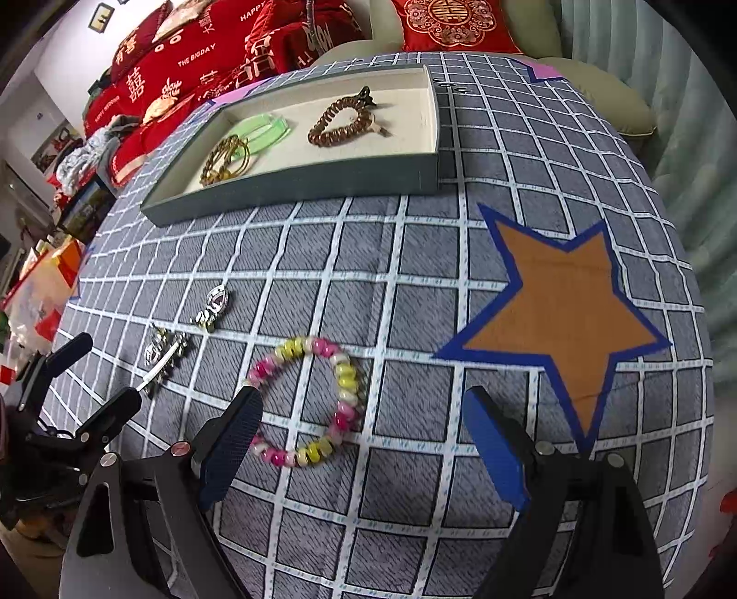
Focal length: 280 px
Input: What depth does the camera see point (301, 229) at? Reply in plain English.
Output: Point (301, 229) lies at roughly 18.3 cm from the camera.
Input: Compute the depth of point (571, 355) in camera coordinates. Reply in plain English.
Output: The depth of point (571, 355) is 11.6 cm.
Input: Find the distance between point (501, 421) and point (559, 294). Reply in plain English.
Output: Going straight from point (501, 421) to point (559, 294) covers 9.3 cm.
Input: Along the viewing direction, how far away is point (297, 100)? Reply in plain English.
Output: The range from the camera to point (297, 100) is 28.3 cm.
